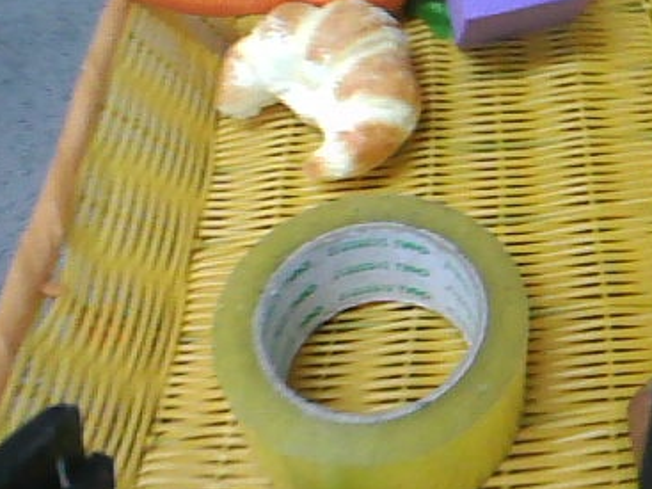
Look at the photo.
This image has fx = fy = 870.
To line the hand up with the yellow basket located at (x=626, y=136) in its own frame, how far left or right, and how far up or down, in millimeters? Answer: right 119 mm / down 33 mm
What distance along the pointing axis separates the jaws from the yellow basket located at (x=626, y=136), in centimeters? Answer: about 29.0 cm
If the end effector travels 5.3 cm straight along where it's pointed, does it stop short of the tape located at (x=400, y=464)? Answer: yes
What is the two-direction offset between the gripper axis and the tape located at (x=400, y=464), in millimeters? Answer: right 11 mm / down 94 mm
